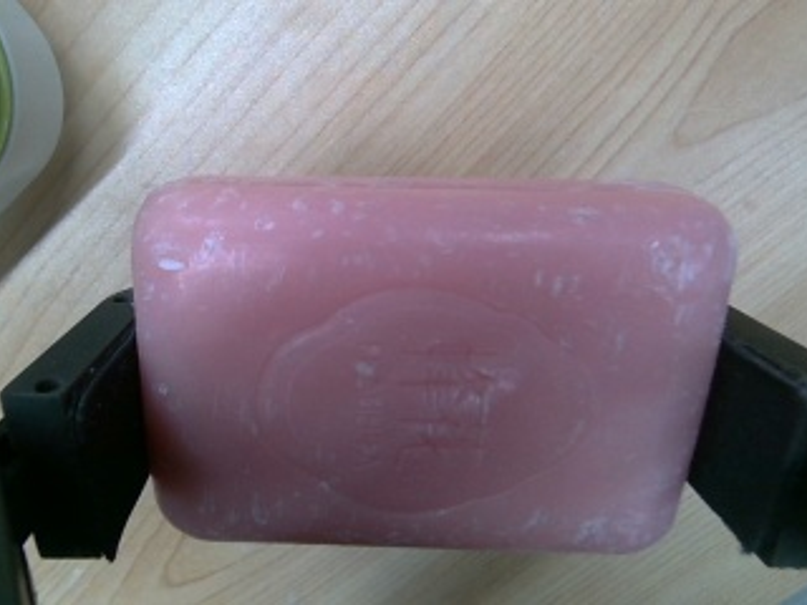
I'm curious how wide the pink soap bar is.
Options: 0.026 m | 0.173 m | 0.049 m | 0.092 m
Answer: 0.049 m
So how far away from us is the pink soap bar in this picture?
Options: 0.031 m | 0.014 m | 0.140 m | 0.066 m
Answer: 0.066 m
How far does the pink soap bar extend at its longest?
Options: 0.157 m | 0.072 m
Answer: 0.072 m
